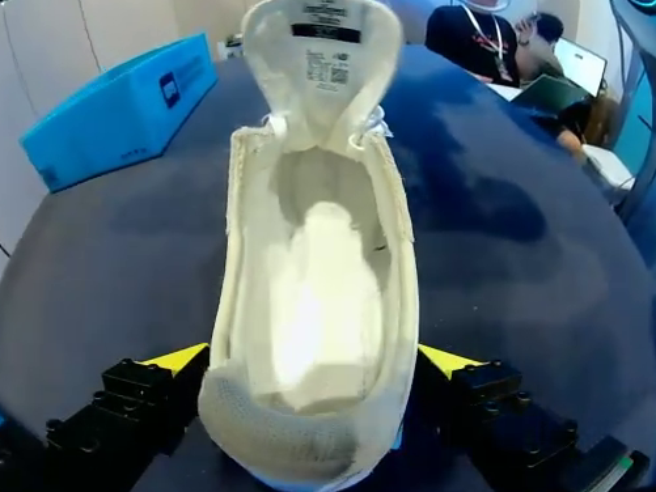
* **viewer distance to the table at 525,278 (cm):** 18.6
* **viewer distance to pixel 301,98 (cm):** 13.4
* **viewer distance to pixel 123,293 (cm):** 19.6
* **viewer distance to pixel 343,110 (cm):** 13.6
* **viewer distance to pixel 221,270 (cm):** 20.8
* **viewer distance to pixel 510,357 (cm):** 15.0
